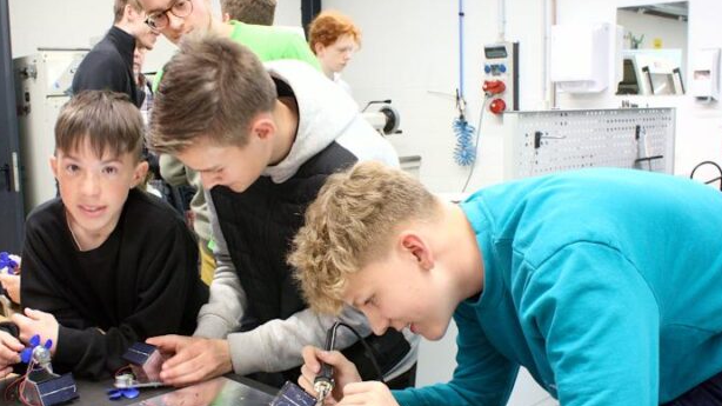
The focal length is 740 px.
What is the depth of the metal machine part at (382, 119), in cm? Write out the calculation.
Opposite edges: (363, 113), (398, 113)
True size ≈ 20.0 cm
Size in pixels = 398 - 363 = 35 px
Depth = focal length · true size / size in pixels = 740 · 20.0 / 35 = 422.9 cm
